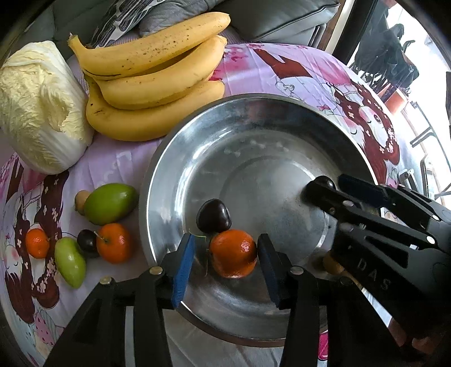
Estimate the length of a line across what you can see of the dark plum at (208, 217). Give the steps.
Physical size ≈ 2.8 cm
Edge pixels: (196, 221), (228, 212)
Size in the image = √((228 - 196)² + (221 - 212)²) = 33 px
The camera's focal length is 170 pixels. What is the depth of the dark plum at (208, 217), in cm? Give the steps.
Distance from the camera = focal length × physical size / size in the image = 170 × 2.8 / 33 = 14.4 cm
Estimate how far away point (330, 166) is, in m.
0.173
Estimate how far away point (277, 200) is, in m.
0.162
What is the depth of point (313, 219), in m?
0.157
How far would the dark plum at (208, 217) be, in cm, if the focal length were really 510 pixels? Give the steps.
Distance from the camera = focal length × physical size / size in the image = 510 × 2.8 / 33 = 43.3 cm
